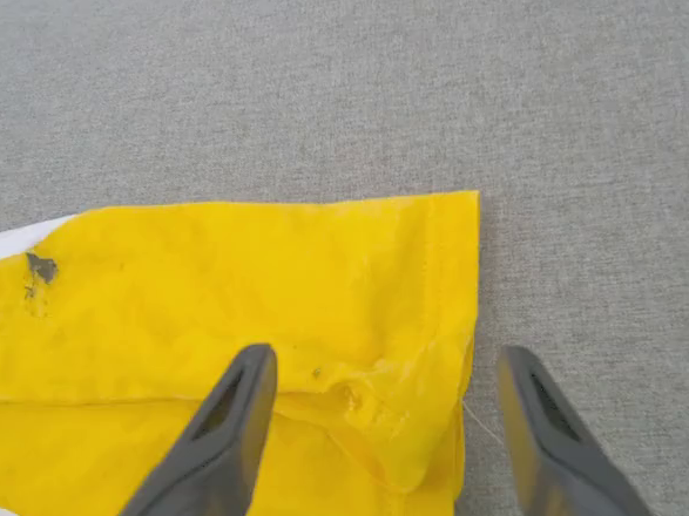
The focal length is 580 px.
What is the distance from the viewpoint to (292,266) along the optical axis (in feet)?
0.632

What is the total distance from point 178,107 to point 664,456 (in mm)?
252

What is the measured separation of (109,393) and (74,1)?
301 millimetres

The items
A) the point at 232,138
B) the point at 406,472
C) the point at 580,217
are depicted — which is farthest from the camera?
the point at 232,138

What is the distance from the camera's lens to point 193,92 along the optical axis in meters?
0.292

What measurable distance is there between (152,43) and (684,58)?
0.866 feet

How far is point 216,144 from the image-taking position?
266 mm

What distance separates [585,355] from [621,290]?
2.5 centimetres

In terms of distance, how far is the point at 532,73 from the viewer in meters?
0.232

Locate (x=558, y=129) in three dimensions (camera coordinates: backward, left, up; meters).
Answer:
(-0.214, -0.080, 0.048)

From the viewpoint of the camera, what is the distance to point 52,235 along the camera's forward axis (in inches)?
9.05

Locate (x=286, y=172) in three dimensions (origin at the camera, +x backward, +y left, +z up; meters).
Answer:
(-0.243, 0.023, 0.035)

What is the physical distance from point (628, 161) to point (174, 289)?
0.165m

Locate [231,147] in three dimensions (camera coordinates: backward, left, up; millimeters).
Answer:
(-262, 49, 48)

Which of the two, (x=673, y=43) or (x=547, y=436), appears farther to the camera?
(x=673, y=43)

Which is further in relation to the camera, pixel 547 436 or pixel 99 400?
pixel 99 400

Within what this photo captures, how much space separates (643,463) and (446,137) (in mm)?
135

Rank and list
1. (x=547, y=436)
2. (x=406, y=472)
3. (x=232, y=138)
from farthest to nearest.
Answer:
(x=232, y=138) > (x=406, y=472) > (x=547, y=436)

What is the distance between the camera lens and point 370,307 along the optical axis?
0.180 metres

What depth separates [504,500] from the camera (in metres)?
0.166

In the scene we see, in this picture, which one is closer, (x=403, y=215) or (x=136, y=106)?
(x=403, y=215)

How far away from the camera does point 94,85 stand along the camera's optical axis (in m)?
0.324

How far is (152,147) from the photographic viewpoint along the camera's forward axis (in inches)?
11.02
